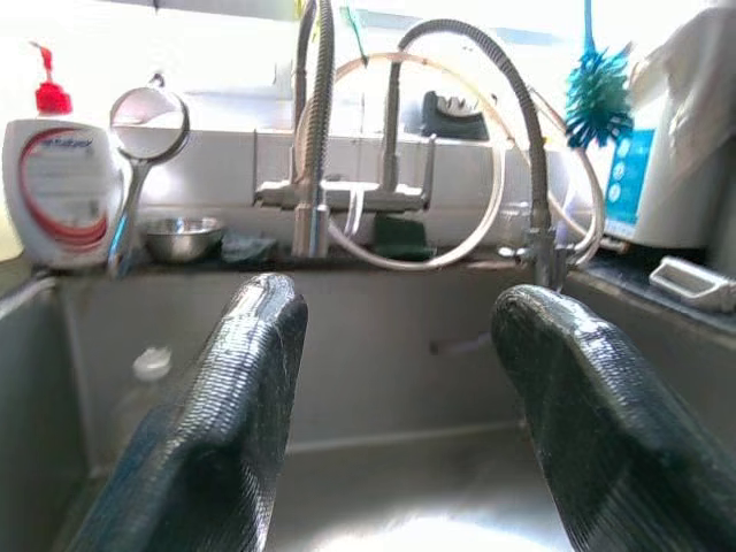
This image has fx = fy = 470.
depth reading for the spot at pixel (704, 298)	0.396 meters.
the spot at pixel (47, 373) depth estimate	0.400 meters.
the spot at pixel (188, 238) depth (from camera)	0.456 meters.
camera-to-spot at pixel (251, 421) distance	0.060 meters.
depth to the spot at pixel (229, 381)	0.061 meters.
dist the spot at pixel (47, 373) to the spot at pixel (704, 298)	0.576 meters.
